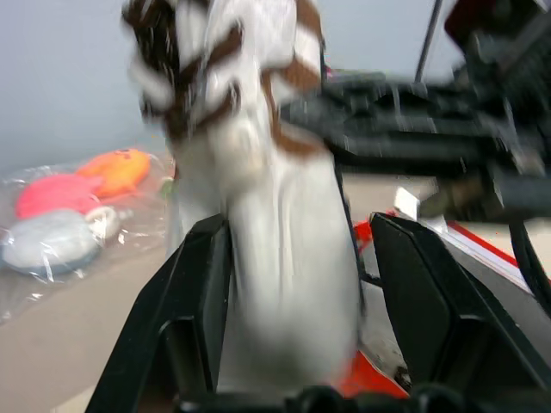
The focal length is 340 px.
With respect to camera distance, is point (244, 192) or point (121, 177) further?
point (121, 177)

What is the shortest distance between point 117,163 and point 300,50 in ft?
1.467

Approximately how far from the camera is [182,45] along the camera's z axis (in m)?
0.083

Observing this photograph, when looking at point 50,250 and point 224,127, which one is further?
point 50,250

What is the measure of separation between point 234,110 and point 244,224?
0.029 meters

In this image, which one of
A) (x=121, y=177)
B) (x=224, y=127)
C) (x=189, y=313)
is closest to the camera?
(x=189, y=313)

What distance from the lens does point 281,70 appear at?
99mm

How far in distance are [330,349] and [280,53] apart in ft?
0.277

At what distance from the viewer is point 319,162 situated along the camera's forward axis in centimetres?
9.8

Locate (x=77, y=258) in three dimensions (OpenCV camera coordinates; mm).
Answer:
(-201, 52, 342)

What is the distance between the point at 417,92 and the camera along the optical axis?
4.16 inches

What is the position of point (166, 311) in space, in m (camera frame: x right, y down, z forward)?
(-0.020, 0.020, 0.063)

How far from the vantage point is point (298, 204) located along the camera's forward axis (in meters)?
0.094

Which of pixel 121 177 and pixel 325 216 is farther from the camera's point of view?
pixel 121 177

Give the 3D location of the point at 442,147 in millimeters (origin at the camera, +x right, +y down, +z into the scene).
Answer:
(50, -18, 100)

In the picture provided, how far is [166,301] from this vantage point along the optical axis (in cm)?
6.5

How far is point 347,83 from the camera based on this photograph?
10.7 centimetres

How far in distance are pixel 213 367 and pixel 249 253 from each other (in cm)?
2.8

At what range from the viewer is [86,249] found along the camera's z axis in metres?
0.347

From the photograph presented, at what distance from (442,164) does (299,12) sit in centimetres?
6.5

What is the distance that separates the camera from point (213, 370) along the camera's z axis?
70mm

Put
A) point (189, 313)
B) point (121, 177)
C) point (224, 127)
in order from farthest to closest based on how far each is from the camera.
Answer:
point (121, 177) > point (224, 127) > point (189, 313)
